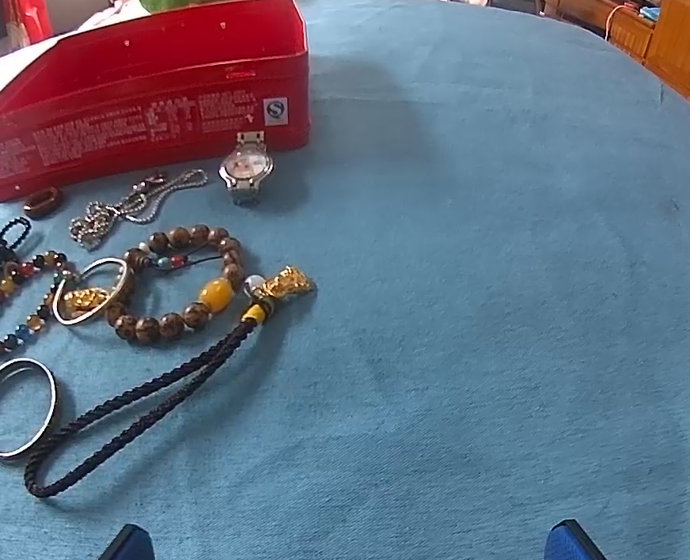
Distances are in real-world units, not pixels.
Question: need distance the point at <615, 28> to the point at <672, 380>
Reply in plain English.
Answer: The real-world distance between the point at <615, 28> and the point at <672, 380> is approximately 97.7 inches.

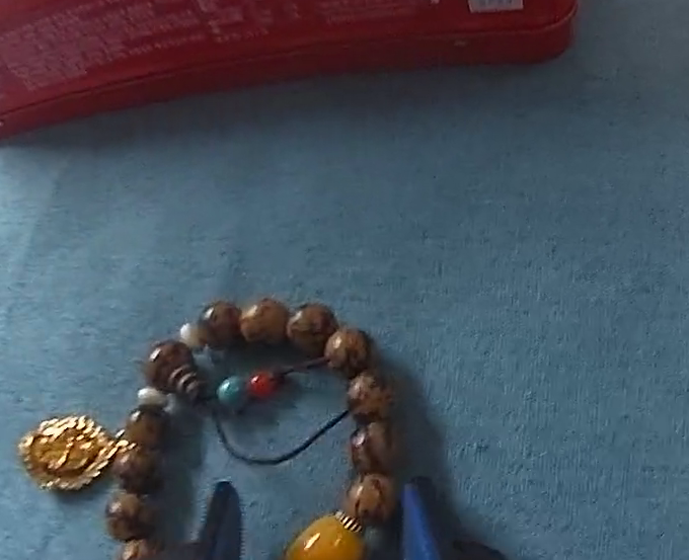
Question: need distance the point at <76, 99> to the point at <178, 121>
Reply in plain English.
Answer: The real-world distance between the point at <76, 99> and the point at <178, 121> is approximately 1.8 inches.

